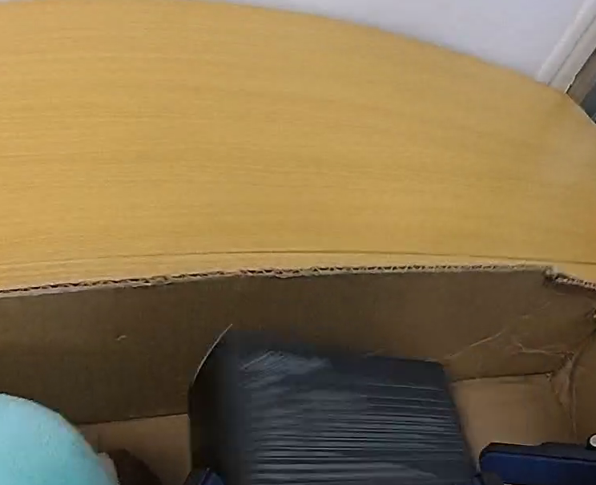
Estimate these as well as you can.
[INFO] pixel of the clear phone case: Not in frame
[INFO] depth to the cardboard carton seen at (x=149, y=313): 152 mm
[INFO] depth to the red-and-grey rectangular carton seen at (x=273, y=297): Red-and-grey rectangular carton not visible
